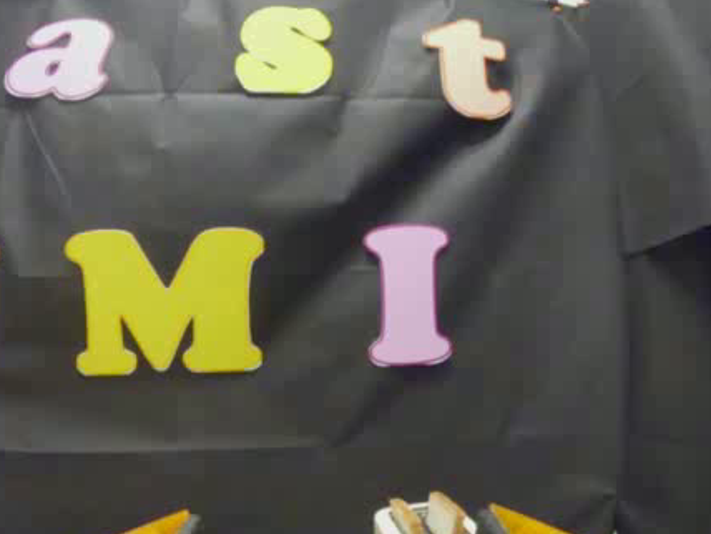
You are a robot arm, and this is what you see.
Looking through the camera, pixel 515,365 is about one hundred eight centimetres away.
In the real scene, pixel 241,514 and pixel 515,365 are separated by sixty-six centimetres, point to point.
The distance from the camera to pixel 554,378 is one hundred eight centimetres.
